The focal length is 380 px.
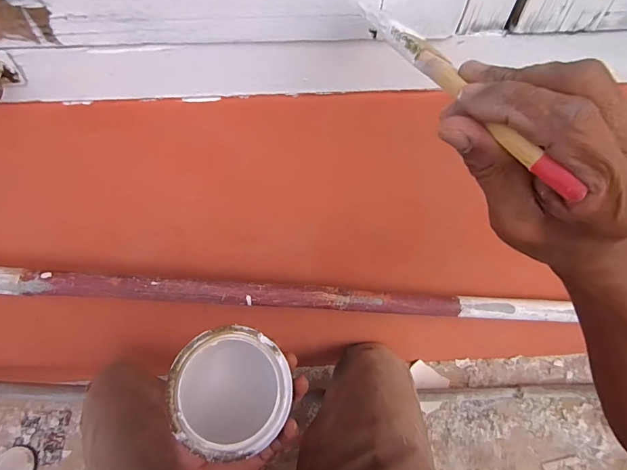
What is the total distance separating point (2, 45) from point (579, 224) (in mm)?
371

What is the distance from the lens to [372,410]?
0.647 m

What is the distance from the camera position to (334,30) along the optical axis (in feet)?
0.920

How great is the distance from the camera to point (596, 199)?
0.166 m

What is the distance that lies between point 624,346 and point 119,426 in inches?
24.99

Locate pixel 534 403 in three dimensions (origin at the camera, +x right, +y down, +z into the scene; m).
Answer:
(0.503, 0.387, 0.901)

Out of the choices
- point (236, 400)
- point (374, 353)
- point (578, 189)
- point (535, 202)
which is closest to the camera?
point (578, 189)

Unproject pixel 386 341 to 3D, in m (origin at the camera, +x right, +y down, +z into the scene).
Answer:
(0.202, 0.302, 1.082)

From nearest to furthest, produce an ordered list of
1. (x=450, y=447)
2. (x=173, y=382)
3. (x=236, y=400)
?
(x=173, y=382) → (x=236, y=400) → (x=450, y=447)

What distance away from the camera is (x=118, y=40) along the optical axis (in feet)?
0.875

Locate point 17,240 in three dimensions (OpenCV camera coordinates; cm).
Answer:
(-58.6, 1.1, 71.8)

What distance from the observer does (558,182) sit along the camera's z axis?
0.558 ft

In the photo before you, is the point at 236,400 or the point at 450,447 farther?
the point at 450,447

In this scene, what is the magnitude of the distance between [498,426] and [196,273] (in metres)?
0.788

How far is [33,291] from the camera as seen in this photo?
42.8 cm

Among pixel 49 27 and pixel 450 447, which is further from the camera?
pixel 450 447

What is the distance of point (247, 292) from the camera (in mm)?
508

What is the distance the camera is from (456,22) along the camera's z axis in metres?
0.285

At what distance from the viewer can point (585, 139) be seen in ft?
0.515

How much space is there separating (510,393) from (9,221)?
110.1cm

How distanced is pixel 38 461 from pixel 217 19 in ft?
3.153

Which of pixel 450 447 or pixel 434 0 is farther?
pixel 450 447

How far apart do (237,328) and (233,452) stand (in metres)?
0.096
